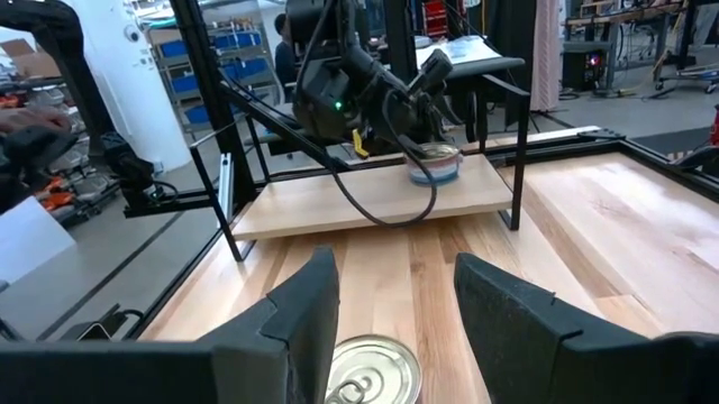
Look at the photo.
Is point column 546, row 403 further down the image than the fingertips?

Yes.

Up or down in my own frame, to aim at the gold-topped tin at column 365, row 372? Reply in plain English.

For the jaws to point directly at the gold-topped tin at column 365, row 372, the camera frame direction is down.

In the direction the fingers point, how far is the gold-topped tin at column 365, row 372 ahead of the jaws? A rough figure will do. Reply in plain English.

The approach depth from the fingertips to the gold-topped tin at column 365, row 372 is about 5 inches.

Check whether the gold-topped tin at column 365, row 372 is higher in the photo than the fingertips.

No.

